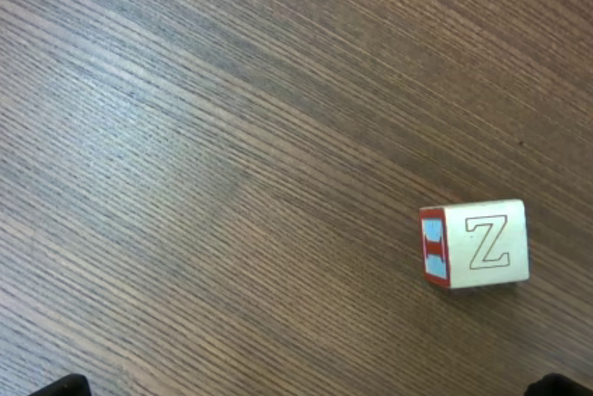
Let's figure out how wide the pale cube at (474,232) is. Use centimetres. 3.8 centimetres
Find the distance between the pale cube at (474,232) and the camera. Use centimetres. 16.3 centimetres
